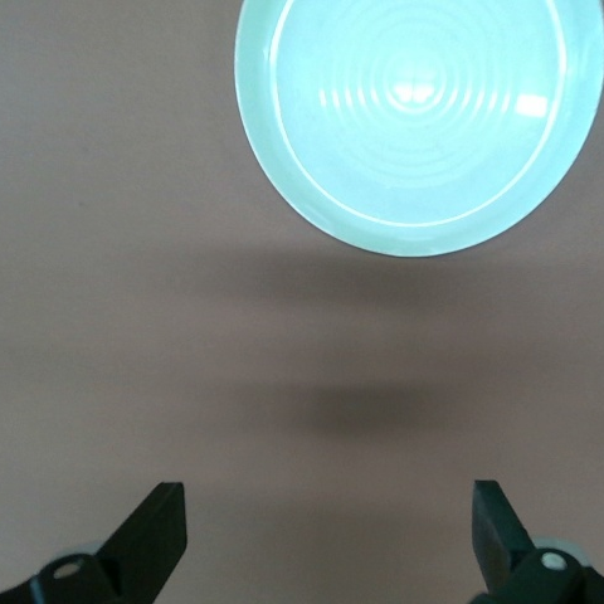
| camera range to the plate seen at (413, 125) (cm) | 26.5 |
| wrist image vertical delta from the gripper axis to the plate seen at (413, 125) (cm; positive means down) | -15.2 |
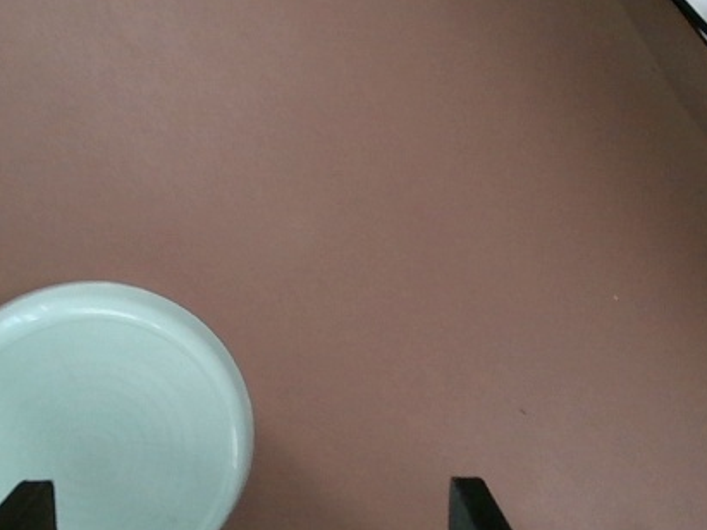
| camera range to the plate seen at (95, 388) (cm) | 37.1 |
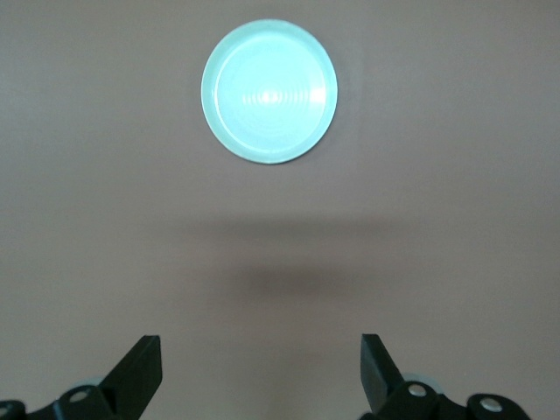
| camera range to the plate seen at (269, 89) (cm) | 46.7 |
